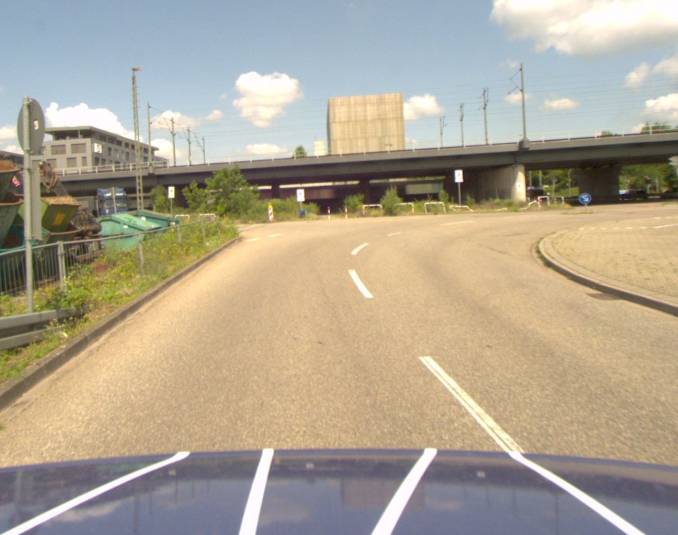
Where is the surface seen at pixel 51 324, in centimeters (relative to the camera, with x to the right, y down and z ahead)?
(-332, 67, 520)

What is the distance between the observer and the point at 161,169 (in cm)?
5629

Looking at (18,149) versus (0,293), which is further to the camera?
(0,293)

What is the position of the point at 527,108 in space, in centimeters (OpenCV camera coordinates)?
(1907, -1667, 5167)

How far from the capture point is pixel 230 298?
8.38 meters

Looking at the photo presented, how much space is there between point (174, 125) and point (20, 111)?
67381 millimetres

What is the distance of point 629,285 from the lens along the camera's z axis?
8.61 m

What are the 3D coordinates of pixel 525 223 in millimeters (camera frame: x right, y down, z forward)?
(8012, -2048, 22686)

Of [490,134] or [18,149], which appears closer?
[18,149]

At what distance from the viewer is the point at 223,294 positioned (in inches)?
343

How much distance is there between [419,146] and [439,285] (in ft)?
157

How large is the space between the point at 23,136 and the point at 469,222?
2251cm

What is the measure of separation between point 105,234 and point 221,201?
2602 centimetres

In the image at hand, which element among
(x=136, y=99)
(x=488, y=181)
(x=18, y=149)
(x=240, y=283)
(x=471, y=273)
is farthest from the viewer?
(x=488, y=181)

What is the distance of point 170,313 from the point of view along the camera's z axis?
23.8ft

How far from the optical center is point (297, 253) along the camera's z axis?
14.5 m

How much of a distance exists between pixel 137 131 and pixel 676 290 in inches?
1045

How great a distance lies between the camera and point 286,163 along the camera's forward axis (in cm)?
5498

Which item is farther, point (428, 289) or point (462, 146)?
point (462, 146)

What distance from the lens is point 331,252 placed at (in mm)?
14430

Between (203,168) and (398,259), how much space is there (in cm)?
4813

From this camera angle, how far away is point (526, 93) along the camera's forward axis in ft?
169

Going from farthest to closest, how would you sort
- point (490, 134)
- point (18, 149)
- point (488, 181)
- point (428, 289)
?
point (488, 181) > point (490, 134) > point (428, 289) > point (18, 149)
